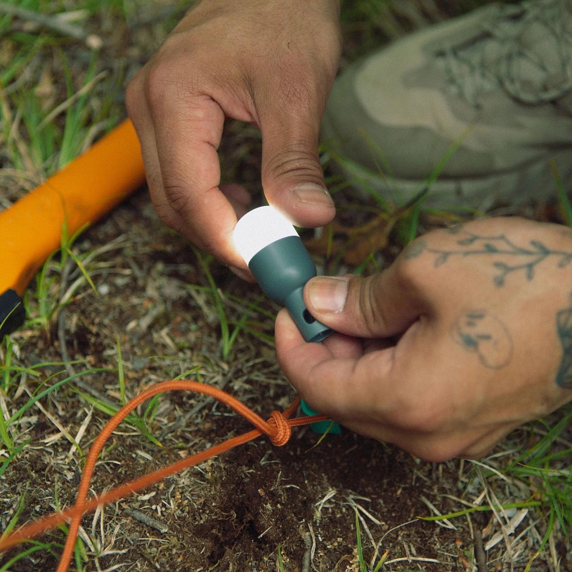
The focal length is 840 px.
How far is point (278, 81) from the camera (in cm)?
33.8
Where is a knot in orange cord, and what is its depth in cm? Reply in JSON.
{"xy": [279, 429], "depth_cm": 32.3}
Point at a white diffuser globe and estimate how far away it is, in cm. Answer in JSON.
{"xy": [261, 230], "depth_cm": 31.2}
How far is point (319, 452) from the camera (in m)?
0.349
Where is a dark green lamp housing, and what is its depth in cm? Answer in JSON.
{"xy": [279, 265], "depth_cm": 31.2}
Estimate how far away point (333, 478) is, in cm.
34.4
